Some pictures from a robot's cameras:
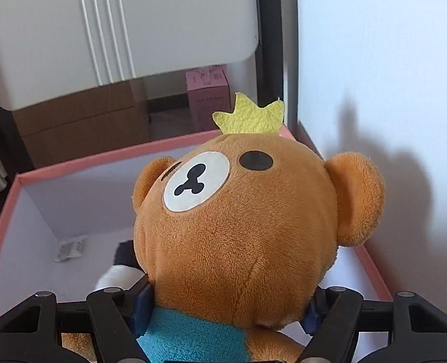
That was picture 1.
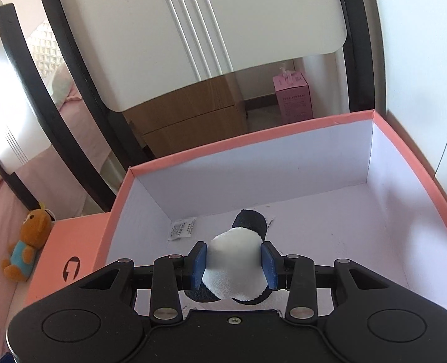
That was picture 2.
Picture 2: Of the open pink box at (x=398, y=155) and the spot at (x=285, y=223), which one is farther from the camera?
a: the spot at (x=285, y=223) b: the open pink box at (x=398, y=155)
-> a: the spot at (x=285, y=223)
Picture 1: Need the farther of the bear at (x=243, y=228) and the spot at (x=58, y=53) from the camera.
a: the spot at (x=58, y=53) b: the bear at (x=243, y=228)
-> a: the spot at (x=58, y=53)
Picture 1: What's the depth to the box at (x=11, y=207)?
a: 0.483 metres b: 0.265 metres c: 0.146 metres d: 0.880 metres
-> b: 0.265 metres
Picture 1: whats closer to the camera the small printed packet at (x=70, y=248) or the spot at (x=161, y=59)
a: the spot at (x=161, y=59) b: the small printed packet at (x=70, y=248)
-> a: the spot at (x=161, y=59)
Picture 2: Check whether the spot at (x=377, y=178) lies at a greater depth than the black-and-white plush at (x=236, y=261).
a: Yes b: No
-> a: Yes
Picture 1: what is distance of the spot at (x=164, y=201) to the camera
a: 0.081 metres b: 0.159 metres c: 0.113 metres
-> c: 0.113 metres
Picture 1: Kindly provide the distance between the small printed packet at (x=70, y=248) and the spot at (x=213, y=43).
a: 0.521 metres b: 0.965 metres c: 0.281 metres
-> c: 0.281 metres
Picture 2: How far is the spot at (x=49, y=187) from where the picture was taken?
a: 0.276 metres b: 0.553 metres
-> b: 0.553 metres
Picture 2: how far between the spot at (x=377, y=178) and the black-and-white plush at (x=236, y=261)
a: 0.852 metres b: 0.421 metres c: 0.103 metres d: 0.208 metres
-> d: 0.208 metres
